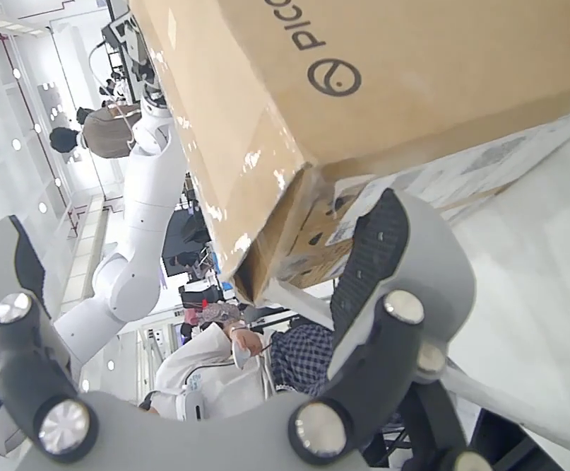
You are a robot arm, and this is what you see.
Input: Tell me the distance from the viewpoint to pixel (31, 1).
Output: 4877 millimeters
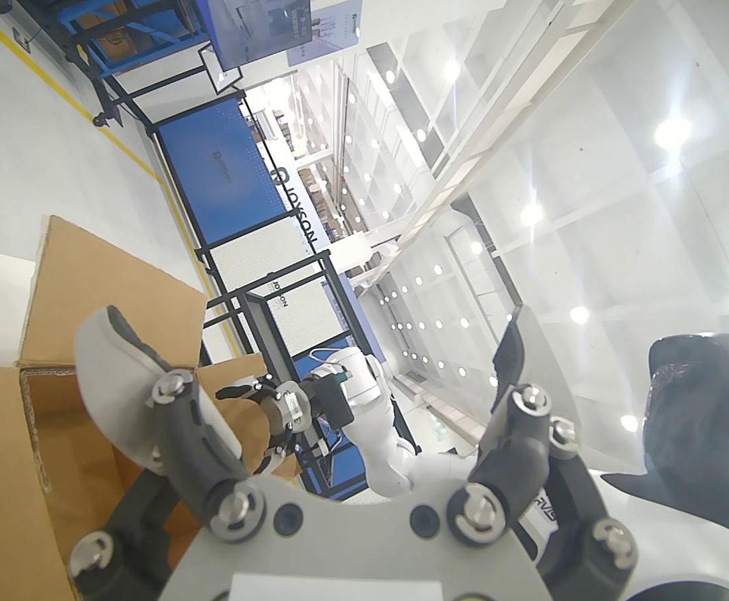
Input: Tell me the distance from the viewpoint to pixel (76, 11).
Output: 1770 millimeters
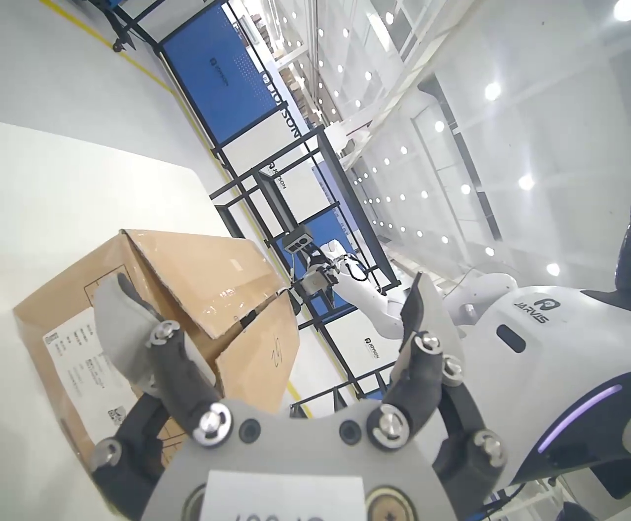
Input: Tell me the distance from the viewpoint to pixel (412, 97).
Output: 4703 millimeters
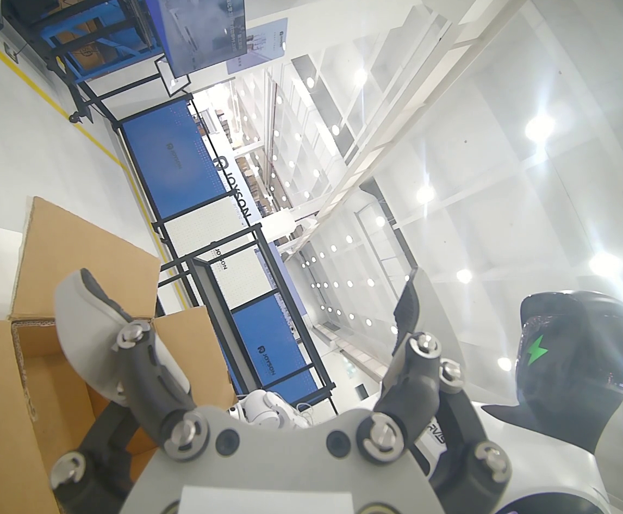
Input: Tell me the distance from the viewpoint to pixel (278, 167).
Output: 6034 millimeters
